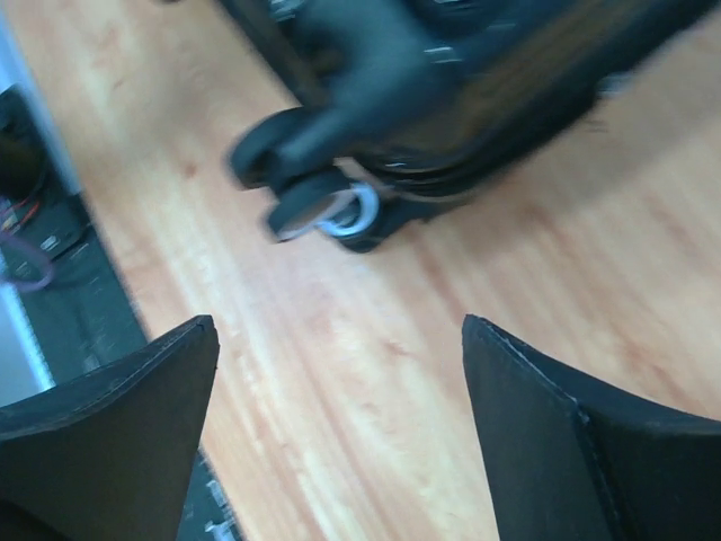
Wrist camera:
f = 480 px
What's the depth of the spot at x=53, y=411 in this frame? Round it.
around 7 cm
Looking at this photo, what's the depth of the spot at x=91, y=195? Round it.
around 49 cm
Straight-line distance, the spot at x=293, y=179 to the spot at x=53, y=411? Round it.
around 18 cm
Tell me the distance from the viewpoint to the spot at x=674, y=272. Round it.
around 38 cm
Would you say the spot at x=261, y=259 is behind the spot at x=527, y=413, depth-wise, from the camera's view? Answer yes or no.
yes
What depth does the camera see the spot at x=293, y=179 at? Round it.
around 23 cm
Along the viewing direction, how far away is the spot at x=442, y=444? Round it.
around 40 cm
